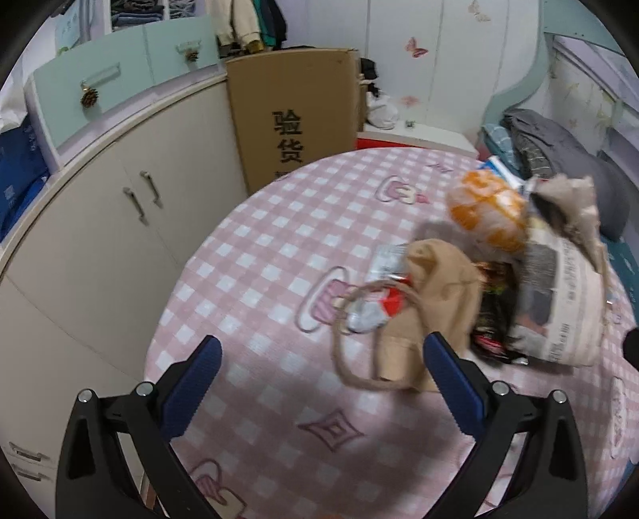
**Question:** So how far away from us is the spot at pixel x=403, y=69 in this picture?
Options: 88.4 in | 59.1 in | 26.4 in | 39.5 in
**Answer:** 39.5 in

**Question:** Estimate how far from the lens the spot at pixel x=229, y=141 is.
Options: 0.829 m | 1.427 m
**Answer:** 0.829 m

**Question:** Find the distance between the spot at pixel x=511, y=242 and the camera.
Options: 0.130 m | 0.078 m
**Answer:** 0.130 m

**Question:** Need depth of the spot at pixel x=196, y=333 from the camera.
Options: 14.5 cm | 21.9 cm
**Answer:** 14.5 cm

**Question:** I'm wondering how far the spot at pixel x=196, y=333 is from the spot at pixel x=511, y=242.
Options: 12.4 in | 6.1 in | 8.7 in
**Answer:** 8.7 in

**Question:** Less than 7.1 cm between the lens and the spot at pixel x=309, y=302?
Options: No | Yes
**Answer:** No

